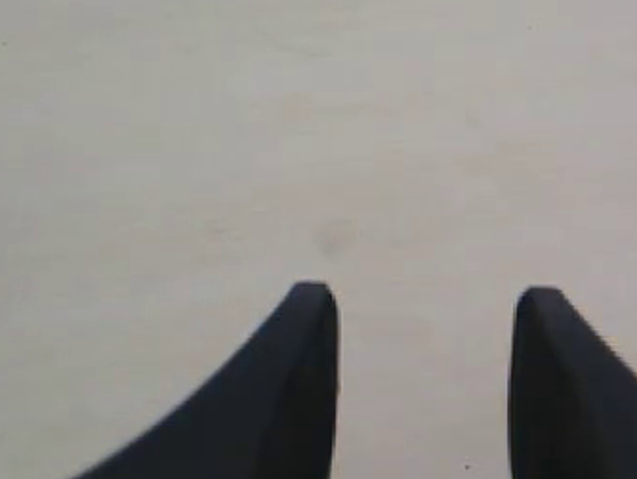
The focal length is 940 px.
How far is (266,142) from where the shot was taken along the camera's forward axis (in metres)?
0.43

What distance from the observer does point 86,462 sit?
1.029ft

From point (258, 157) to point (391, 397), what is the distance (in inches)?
5.60

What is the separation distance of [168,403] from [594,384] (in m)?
0.25

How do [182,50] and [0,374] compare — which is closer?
[0,374]

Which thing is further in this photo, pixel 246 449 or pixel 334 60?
pixel 334 60

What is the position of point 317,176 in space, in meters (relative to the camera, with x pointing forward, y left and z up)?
(0.411, 0.001, 0.027)

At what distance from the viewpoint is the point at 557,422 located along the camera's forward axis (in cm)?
9.3

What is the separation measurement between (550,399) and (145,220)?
31.4 centimetres

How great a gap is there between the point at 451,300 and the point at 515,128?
114 mm

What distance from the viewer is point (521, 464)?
0.11 m

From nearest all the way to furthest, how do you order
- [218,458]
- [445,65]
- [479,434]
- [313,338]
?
[218,458] < [313,338] < [479,434] < [445,65]

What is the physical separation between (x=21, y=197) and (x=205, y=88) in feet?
0.34

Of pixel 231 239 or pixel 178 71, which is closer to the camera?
pixel 231 239

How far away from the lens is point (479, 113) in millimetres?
442

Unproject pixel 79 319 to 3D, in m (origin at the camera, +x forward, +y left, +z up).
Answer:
(0.357, 0.086, -0.028)

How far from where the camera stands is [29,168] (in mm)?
423

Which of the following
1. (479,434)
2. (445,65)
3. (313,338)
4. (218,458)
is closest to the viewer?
(218,458)

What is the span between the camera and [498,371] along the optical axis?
0.33 metres

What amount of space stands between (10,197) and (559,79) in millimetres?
262

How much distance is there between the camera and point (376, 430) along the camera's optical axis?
316 mm

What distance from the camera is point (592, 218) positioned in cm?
38.5

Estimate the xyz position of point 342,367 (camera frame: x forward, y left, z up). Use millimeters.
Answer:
(336, -9, -44)
